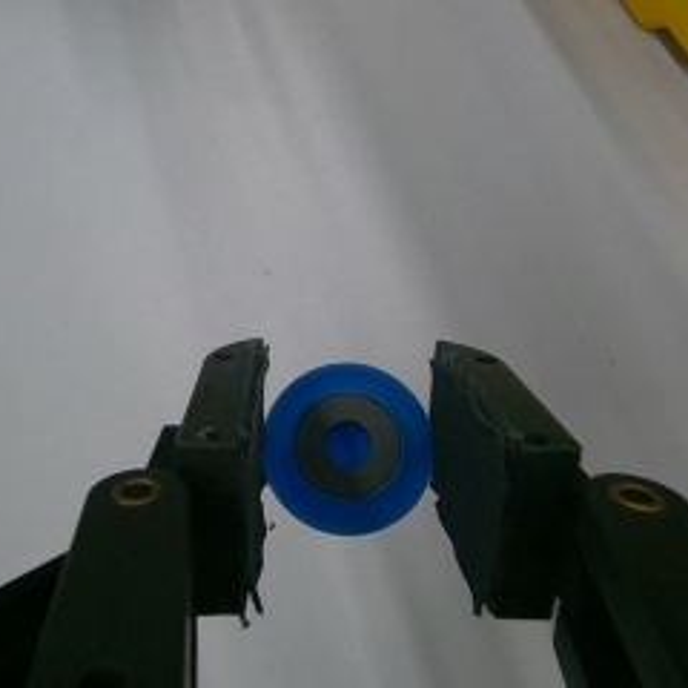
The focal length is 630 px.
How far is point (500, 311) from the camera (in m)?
0.186
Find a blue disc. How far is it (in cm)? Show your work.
Location: (348, 425)
Edges: (348, 365), (348, 534)
Apparent size = 534 - 365 = 169 px
Actual size ≈ 2.4 cm
Depth = focal length · actual size / apparent size = 630 · 2.4 / 169 = 8.9 cm
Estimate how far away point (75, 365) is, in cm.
18.7
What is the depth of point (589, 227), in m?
0.195
